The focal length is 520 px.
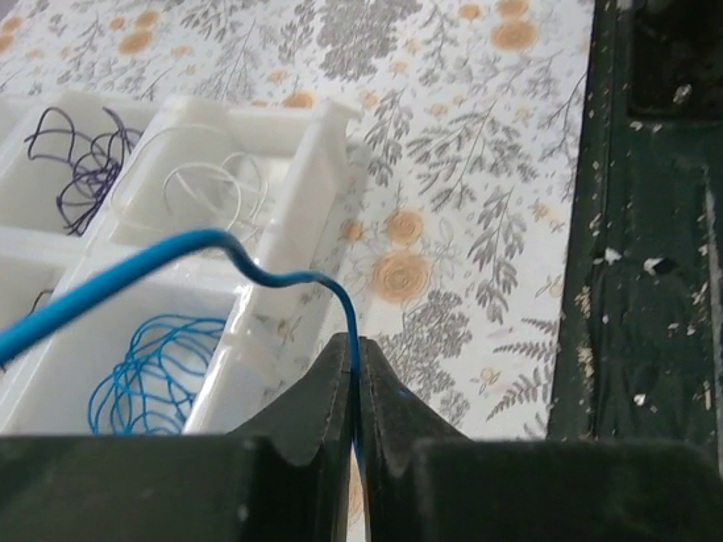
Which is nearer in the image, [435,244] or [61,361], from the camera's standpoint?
[61,361]

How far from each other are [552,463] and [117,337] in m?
0.353

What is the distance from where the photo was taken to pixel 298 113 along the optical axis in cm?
40.0

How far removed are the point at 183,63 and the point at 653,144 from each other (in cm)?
44.5

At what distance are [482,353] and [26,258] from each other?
0.299 meters

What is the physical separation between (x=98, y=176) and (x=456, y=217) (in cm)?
30.2

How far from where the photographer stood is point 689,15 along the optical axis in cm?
39.2

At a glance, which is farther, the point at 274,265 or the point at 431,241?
the point at 431,241

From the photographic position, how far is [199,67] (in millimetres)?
529

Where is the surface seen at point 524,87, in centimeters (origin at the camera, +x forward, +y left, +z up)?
(43.0, -13.5, 15.2)

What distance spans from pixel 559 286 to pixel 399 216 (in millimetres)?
124

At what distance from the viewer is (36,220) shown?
401 millimetres

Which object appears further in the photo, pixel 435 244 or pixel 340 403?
pixel 435 244

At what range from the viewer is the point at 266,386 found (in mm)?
324

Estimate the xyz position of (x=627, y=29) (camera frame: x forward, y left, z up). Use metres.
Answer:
(0.444, -0.228, 0.207)

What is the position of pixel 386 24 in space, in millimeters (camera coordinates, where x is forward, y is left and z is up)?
(506, -24, 239)

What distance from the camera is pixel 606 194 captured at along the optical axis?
1.205 feet

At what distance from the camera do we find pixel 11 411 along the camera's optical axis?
273 millimetres

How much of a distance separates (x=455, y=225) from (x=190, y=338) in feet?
0.670

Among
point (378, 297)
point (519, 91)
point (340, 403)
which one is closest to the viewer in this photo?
point (340, 403)

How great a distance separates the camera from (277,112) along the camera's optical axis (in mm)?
406

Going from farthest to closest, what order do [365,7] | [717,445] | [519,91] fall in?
[365,7], [519,91], [717,445]

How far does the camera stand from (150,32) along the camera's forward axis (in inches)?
22.80
